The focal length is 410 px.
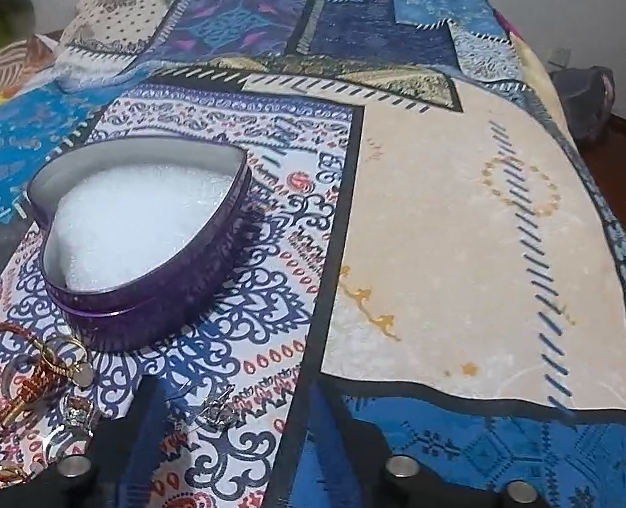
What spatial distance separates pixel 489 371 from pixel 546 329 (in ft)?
0.13

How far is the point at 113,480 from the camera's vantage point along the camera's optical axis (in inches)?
2.54

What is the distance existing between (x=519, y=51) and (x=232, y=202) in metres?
0.59

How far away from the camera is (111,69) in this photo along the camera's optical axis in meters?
0.44

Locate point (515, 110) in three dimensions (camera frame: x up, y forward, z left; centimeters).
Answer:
(12.4, 31.3, -17.9)

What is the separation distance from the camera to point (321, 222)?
19.5 cm

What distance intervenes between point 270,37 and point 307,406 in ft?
1.53

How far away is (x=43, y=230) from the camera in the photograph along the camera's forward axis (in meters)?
0.14

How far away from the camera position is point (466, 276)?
180 millimetres

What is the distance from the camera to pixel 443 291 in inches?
6.82

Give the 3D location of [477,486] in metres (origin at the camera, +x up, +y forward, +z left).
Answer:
(-0.069, 0.107, -0.055)

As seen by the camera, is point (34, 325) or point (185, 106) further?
point (185, 106)

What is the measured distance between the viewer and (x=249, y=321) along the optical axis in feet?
0.49

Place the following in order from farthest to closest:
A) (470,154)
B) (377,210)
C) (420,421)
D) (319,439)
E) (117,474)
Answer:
(470,154)
(377,210)
(420,421)
(319,439)
(117,474)

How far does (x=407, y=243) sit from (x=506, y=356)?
6.9 cm

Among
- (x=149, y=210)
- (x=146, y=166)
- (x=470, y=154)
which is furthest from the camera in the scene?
(x=470, y=154)

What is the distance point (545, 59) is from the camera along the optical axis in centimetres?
129.7

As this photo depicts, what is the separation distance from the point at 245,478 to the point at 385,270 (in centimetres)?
10.5

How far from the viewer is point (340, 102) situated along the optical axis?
0.880 ft

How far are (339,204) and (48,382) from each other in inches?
6.05

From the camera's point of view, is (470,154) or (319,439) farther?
(470,154)

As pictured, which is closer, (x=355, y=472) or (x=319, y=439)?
(x=355, y=472)

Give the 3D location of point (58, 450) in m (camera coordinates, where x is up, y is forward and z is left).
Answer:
(-0.066, 0.107, 0.083)
